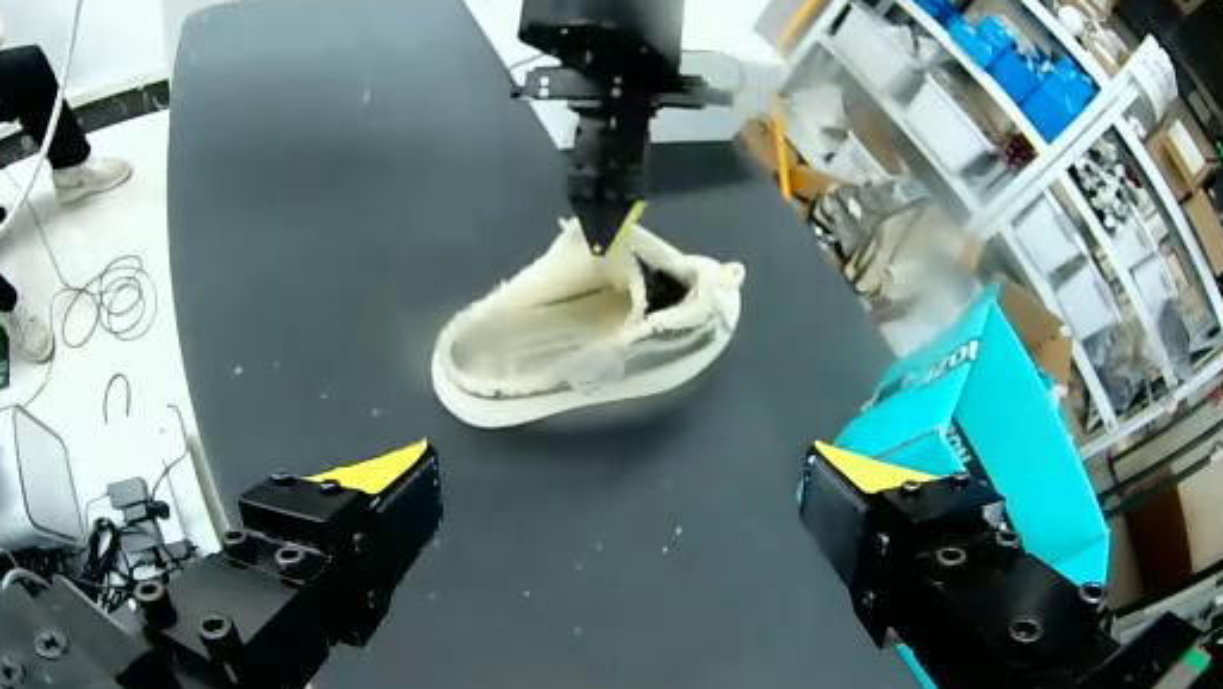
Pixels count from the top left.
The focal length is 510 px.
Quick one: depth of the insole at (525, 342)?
Roughly 12.9 in from the viewpoint.
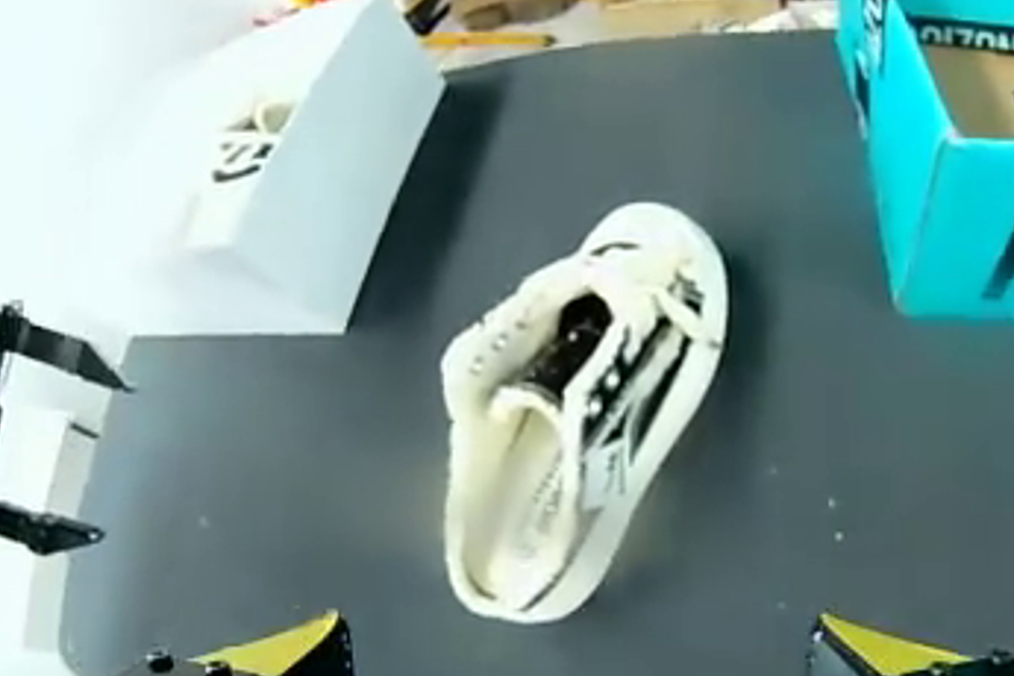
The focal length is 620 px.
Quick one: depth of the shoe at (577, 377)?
Roughly 11.0 in from the viewpoint.
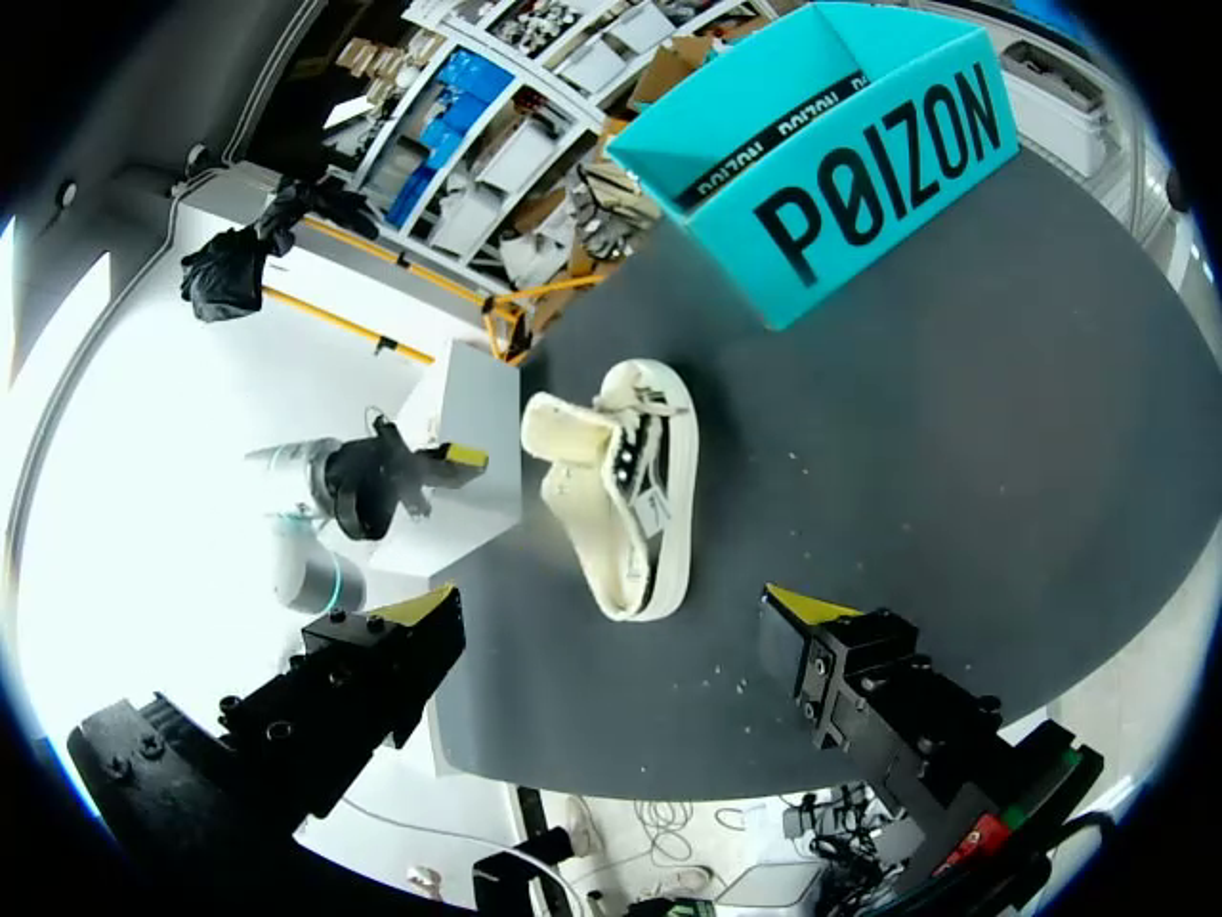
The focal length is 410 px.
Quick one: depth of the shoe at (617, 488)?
Roughly 12.7 in from the viewpoint.
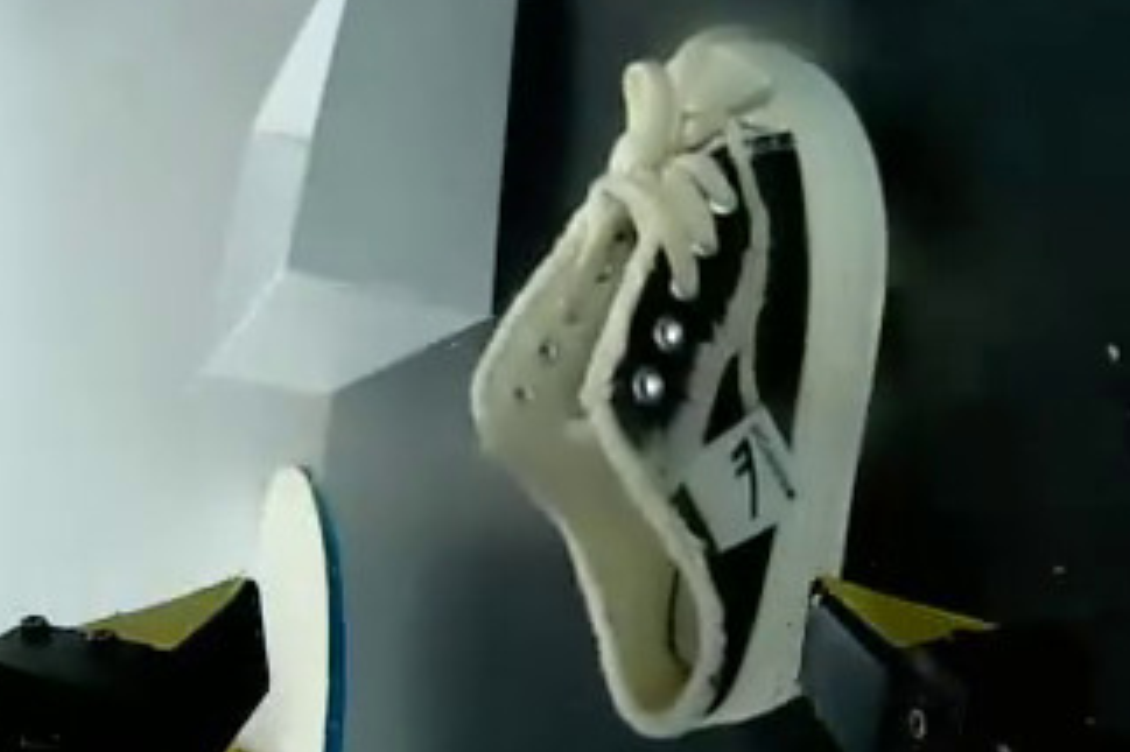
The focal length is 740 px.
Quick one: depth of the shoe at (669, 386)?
Roughly 8.3 in from the viewpoint.
